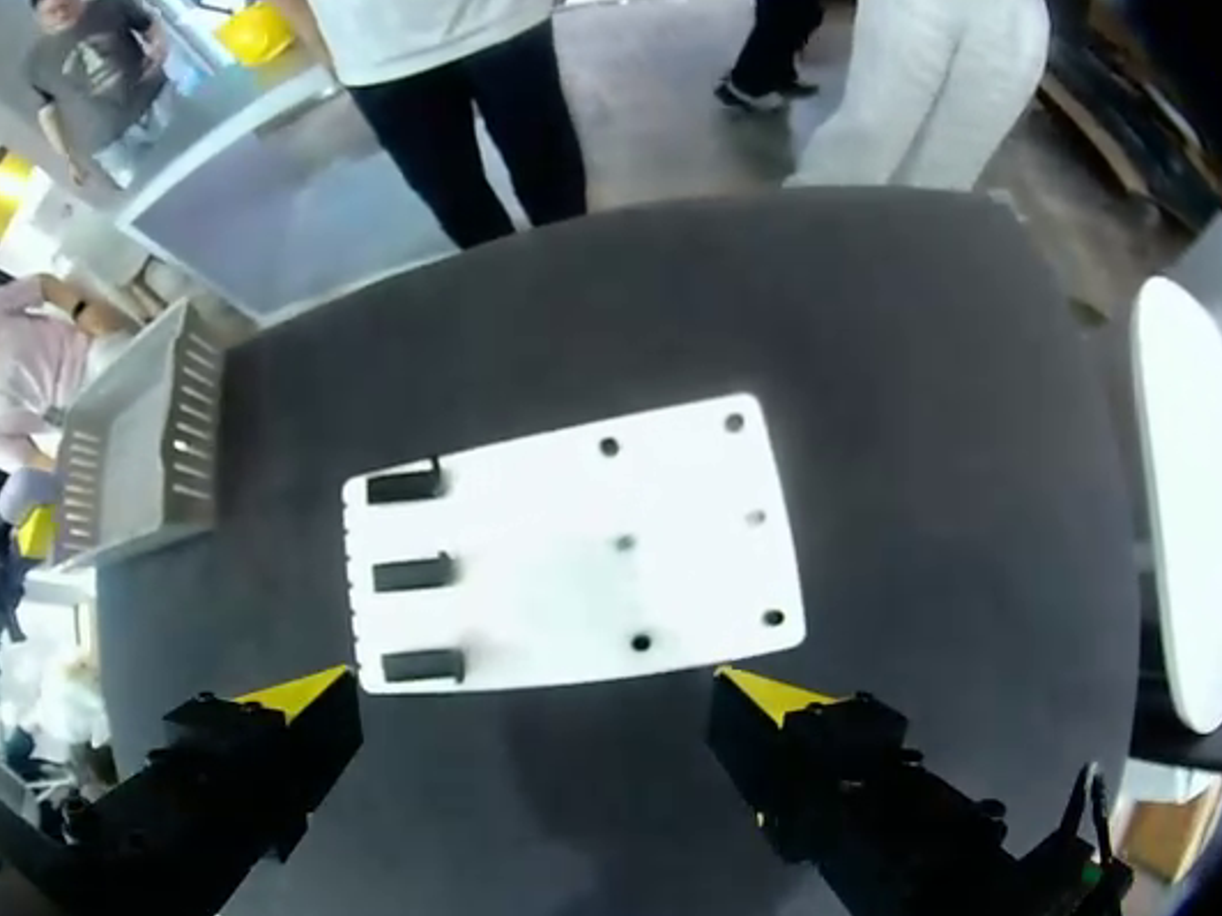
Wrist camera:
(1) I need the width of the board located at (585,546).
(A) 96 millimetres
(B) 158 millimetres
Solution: B
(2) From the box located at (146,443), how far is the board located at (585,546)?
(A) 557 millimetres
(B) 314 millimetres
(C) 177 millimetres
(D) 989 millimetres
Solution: A
